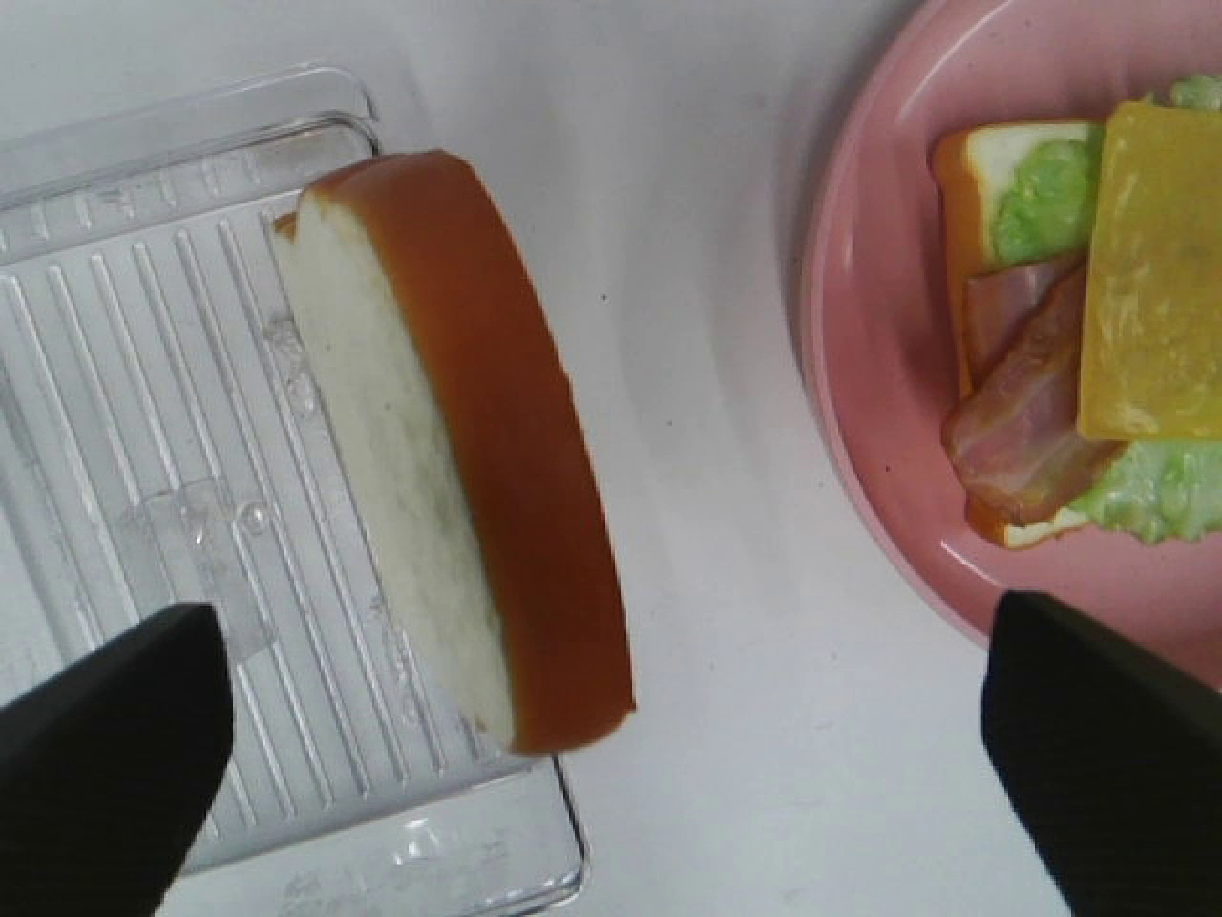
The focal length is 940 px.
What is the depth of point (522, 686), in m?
0.14
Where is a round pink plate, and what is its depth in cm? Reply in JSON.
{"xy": [974, 62], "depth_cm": 25.3}
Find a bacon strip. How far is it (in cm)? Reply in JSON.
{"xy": [1020, 457], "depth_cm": 23.6}
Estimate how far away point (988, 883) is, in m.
0.29
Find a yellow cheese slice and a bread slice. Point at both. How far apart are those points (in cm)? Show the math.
Yellow cheese slice: at (1152, 325), depth ≈ 23.4 cm
Bread slice: at (434, 363), depth ≈ 12.9 cm
Offset in the image plane ≈ 15.9 cm
Depth offset = 23.4 - 12.9 = 10.5 cm
Straight-line distance = sqrt(offset in the image plane^2 + depth offset^2) = sqrt(15.9^2 + 10.5^2) = 19.1 cm
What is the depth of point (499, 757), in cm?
27.4
